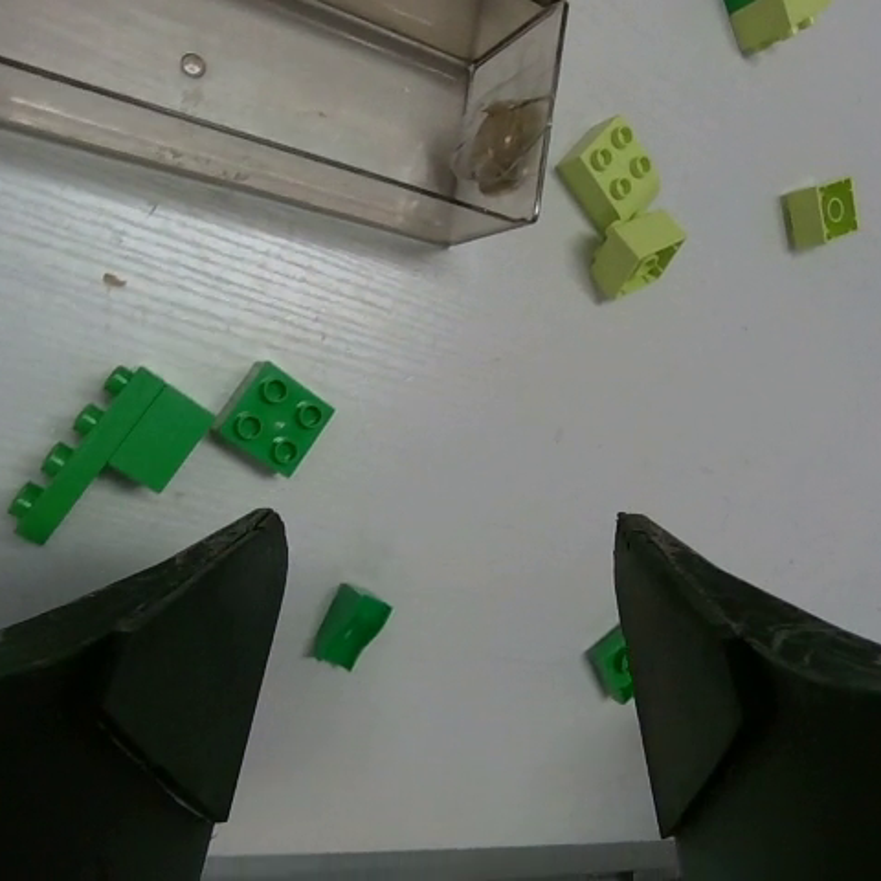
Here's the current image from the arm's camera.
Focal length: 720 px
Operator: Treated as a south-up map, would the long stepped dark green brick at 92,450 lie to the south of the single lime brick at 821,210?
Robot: no
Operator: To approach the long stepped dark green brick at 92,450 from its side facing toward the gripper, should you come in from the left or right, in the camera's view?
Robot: right
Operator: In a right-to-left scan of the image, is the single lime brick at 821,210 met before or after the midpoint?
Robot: before
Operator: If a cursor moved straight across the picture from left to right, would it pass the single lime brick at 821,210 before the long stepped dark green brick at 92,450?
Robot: no
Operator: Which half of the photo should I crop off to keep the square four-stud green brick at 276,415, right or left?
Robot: right
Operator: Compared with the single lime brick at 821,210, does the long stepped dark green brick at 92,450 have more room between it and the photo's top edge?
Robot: yes
